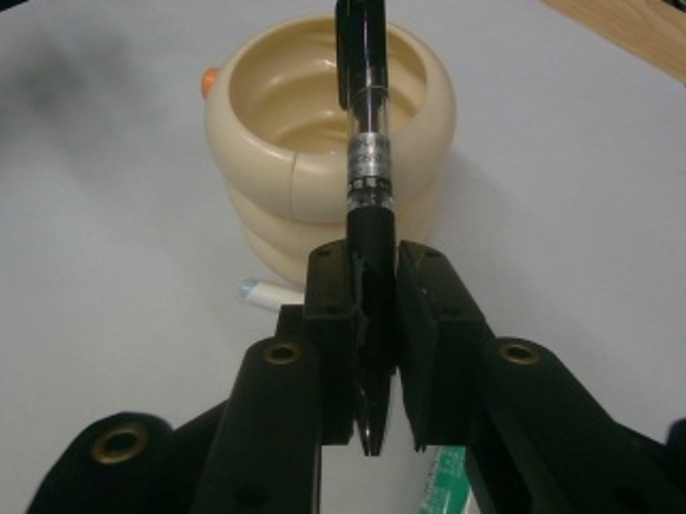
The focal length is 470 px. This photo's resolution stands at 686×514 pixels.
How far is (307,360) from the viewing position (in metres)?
0.070

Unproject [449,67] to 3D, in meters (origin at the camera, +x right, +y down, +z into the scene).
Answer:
(0.073, -0.131, 0.324)

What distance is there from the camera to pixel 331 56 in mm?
221

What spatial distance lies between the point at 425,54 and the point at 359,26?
0.256 ft

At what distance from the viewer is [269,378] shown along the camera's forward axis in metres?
0.066

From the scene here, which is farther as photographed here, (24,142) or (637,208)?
(24,142)

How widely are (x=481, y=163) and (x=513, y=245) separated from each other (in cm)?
5.7

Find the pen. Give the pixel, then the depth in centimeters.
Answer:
[367,161], 10.8 centimeters

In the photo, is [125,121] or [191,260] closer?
[191,260]

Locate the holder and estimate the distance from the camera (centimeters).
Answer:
(329,138), 25.7 centimeters

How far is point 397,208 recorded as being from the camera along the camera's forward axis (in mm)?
184

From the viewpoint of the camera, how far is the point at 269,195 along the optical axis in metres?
0.172

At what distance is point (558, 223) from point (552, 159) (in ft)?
0.150

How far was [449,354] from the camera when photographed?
2.94 inches

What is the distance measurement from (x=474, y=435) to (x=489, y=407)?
0.037 ft

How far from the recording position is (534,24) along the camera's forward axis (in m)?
0.342

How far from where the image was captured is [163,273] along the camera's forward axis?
0.836 ft

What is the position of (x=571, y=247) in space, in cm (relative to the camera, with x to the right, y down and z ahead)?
(12.2, -0.5, 25.3)

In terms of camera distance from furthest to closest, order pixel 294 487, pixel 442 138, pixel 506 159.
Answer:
pixel 506 159
pixel 442 138
pixel 294 487
